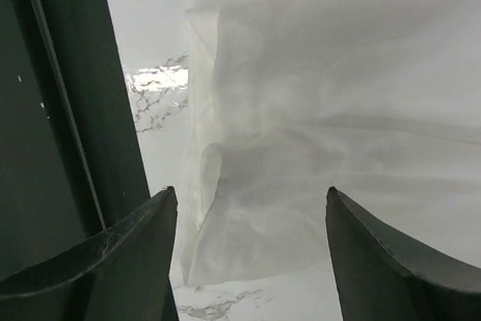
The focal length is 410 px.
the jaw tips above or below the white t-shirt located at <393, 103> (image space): below
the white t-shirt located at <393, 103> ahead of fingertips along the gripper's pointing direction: 5.7 cm
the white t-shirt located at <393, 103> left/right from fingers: right by 6.7 cm
